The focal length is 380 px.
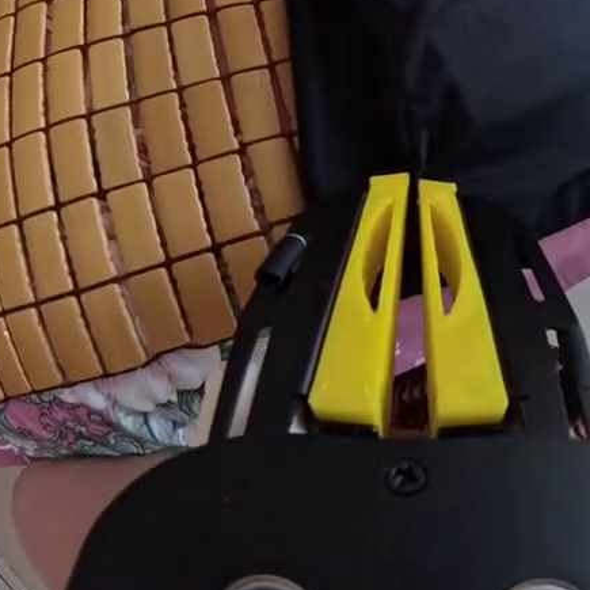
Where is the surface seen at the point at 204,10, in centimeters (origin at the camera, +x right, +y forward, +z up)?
(-6.7, 18.9, 15.9)

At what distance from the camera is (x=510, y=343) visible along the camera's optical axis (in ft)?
0.225

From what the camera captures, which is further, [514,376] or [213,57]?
[213,57]

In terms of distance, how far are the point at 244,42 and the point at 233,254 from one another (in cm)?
12.0

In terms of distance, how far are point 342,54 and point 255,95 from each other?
2.15 inches

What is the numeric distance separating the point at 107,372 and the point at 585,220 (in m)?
0.314

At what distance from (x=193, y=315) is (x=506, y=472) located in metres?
0.175

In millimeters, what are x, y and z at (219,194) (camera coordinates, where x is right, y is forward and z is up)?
(-41, 200, 50)

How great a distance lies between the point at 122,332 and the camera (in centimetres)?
20.5

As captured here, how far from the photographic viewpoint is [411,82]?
0.173 metres

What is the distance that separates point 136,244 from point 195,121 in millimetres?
72

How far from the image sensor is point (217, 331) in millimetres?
206

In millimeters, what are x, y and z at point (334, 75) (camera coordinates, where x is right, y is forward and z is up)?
(16, 187, 118)

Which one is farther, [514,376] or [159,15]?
[159,15]

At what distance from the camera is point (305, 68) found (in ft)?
0.614

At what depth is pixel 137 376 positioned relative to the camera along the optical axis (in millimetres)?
214

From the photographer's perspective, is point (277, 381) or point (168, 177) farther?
point (168, 177)

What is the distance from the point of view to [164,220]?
20.1cm

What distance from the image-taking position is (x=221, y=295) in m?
0.204

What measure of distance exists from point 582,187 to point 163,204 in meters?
0.262

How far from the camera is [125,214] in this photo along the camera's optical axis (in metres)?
0.201
